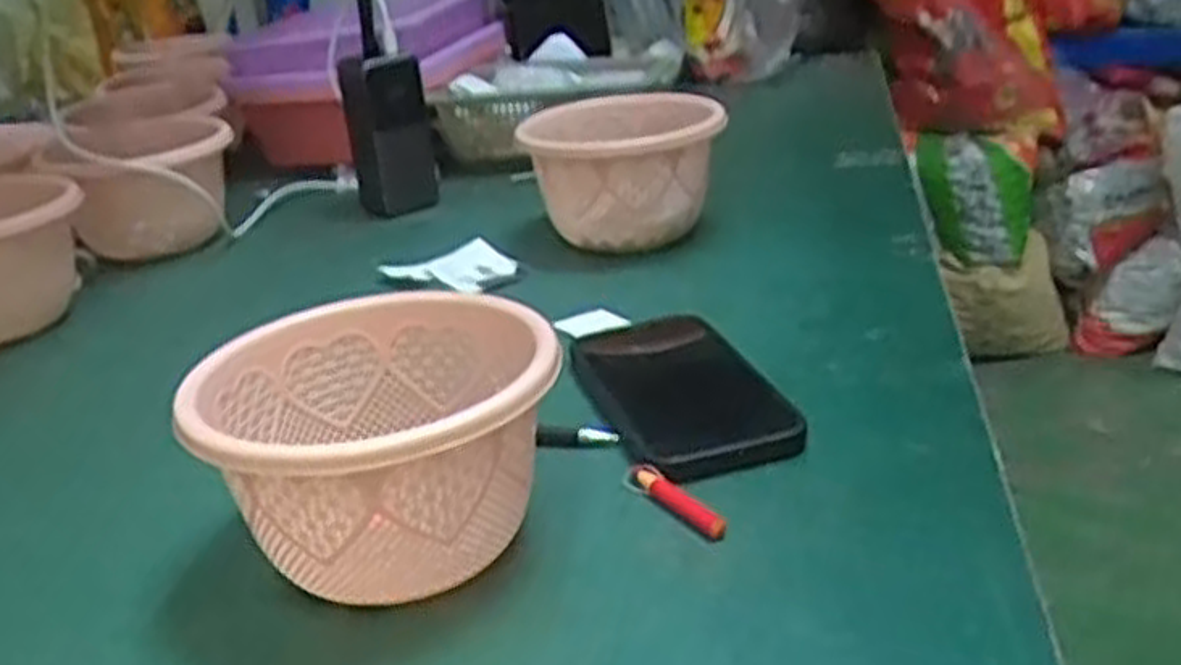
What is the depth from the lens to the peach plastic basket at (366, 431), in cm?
45.6
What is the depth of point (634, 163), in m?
0.759
